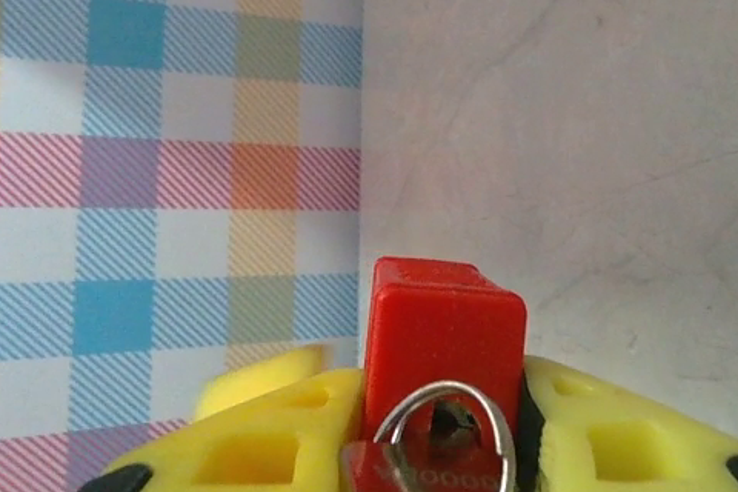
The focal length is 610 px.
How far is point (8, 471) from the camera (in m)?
0.672
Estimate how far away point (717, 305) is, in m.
0.277
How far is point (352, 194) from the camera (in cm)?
85.2
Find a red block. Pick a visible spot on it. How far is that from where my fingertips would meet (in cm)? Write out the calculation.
Where the fingertips would meet: pixel (434, 395), depth ≈ 9.3 cm
Red block: pixel (443, 323), depth ≈ 8.3 cm
Ahead = object depth − fingertip depth = 8.3 − 9.3 = -1.0 cm
Right of the fingertips ≈ 0.1 cm
Down from the fingertips ≈ -1.4 cm
Total distance = √(ahead² + right² + down²) = √((-1.0)² + 0.1² + (-1.4)²) = 1.7 cm
